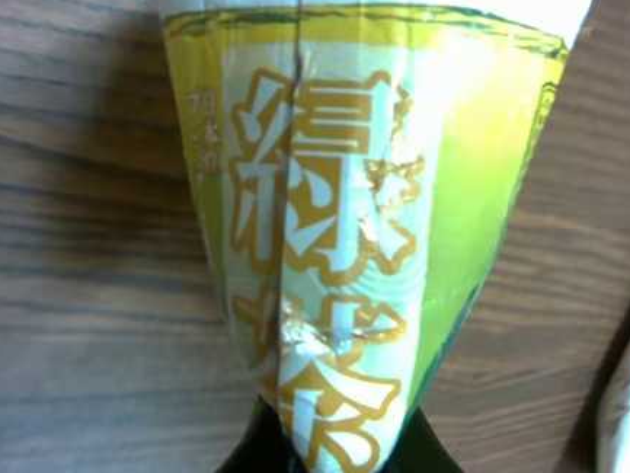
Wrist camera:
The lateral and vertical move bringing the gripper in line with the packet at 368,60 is 4 mm right and 64 mm up.
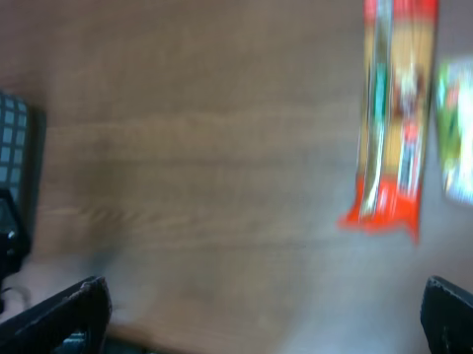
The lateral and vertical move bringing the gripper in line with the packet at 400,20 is 156 mm right and 83 mm up.
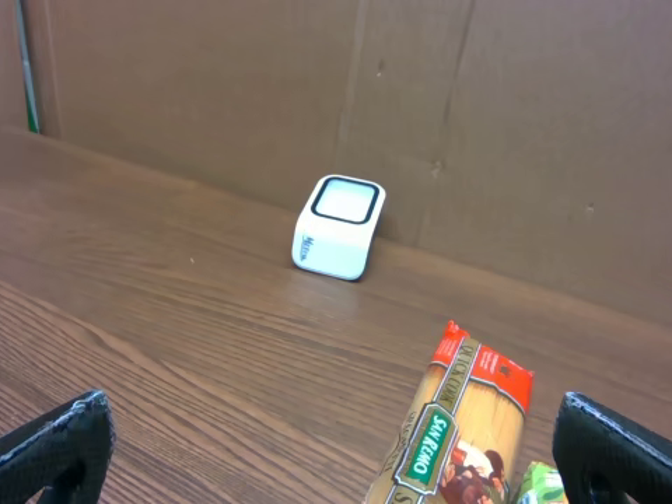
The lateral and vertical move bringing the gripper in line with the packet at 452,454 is 73 mm right and 157 mm down.
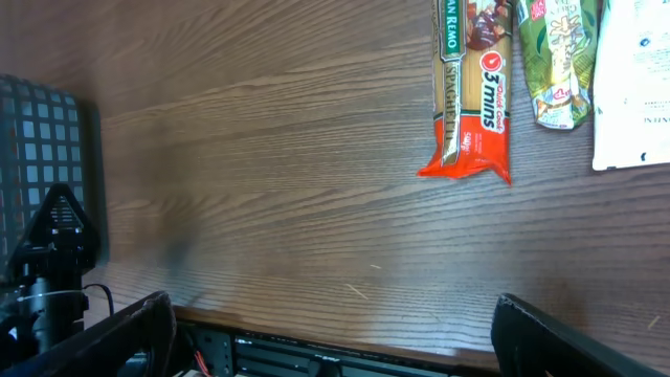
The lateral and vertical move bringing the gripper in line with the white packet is 241 mm right and 37 mm up.
